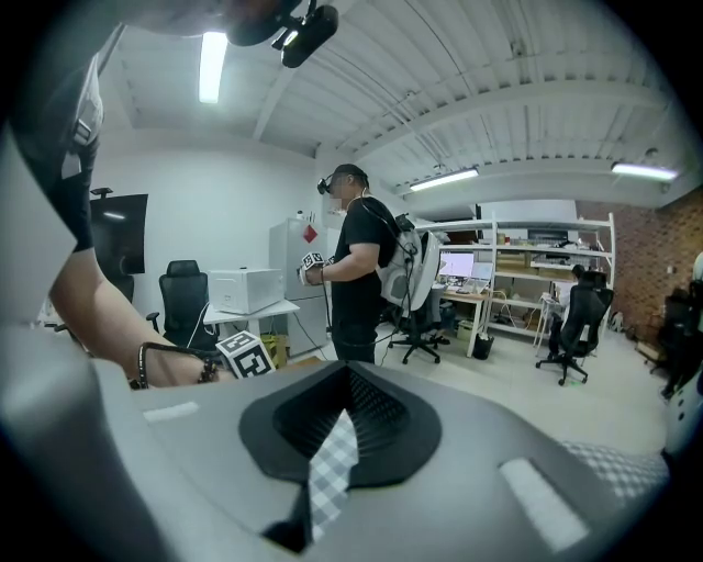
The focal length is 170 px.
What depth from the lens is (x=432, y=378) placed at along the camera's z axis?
3.837 ft

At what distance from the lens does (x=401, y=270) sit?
2.489ft

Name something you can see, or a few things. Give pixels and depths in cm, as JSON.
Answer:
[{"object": "standing person", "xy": [357, 258], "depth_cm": 62.8}]

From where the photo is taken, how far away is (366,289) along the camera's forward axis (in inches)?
28.70

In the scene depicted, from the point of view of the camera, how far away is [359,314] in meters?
0.743

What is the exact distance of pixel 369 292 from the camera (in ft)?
2.413

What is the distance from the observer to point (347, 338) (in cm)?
75.6

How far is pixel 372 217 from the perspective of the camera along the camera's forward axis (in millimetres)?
657

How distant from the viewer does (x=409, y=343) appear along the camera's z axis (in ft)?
5.377
